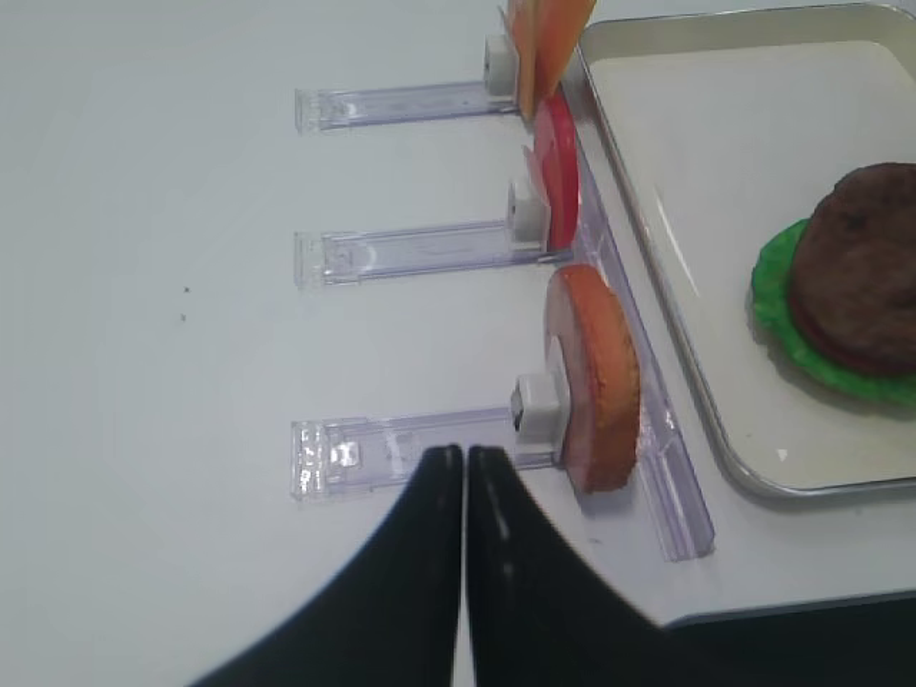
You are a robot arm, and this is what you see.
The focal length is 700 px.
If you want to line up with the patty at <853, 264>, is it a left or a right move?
right

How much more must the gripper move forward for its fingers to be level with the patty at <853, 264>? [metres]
0.213 m

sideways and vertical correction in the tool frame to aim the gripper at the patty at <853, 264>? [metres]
right by 0.186 m, down by 0.030 m

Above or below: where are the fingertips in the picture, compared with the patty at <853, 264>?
below

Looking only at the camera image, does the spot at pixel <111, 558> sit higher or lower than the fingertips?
lower

